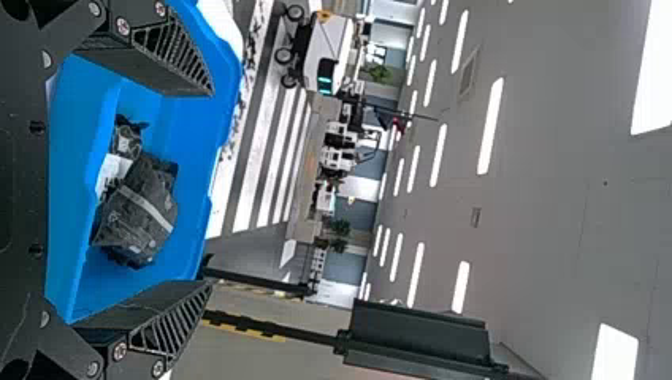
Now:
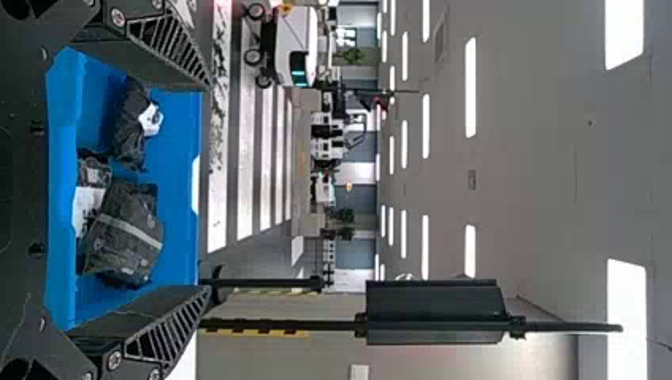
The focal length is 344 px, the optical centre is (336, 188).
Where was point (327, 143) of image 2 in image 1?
[337, 153]
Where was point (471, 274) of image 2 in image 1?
[458, 311]
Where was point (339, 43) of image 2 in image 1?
[368, 59]
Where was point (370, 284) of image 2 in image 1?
[357, 302]
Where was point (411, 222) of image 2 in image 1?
[406, 247]
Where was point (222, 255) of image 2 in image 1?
[215, 244]
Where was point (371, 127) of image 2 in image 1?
[384, 146]
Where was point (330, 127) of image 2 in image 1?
[343, 138]
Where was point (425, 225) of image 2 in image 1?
[420, 253]
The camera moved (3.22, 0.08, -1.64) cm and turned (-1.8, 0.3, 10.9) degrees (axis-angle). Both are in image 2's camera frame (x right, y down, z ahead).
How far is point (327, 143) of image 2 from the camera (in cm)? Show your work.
Same point in image 1: (337, 153)
Lens distortion: small
Corrected for the turn = (337, 153) rotated by (1.8, -0.3, -10.9) degrees = (328, 143)
Parallax in x = 328 - 327 = 1 px, too small to triangulate
Depth ≈ 1020.3 cm
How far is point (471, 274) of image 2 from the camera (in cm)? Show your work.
Same point in image 1: (458, 311)
Lens distortion: small
Corrected for the turn = (458, 311) rotated by (1.8, -0.3, -10.9) degrees = (475, 274)
Parallax in x = 475 - 471 = 4 px, too small to triangulate
Depth ≈ 440.9 cm
